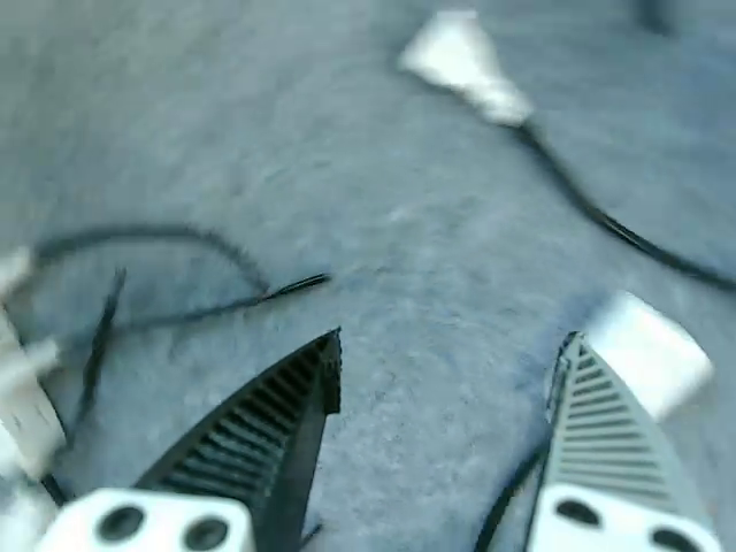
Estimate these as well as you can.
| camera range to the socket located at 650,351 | 7.7 inches |
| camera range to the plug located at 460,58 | 8.2 inches |
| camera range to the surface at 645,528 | 2.8 inches |
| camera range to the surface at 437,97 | 8.3 inches |
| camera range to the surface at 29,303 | 10.3 inches |
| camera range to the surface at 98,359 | 10.1 inches |
